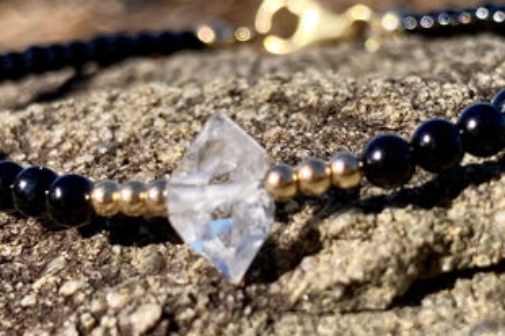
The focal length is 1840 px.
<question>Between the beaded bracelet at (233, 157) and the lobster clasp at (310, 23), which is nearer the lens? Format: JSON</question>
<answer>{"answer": "beaded bracelet"}</answer>
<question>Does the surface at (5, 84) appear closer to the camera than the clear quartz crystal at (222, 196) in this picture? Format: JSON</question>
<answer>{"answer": false}</answer>
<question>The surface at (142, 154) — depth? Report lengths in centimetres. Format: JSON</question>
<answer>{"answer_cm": 15.5}</answer>
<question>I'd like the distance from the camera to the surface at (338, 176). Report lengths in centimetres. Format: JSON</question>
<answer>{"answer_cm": 14.4}</answer>
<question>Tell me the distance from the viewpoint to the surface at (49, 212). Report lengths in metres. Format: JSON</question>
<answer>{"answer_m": 0.147}</answer>
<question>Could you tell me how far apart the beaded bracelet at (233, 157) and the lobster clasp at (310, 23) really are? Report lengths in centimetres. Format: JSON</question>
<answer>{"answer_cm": 5.3}</answer>
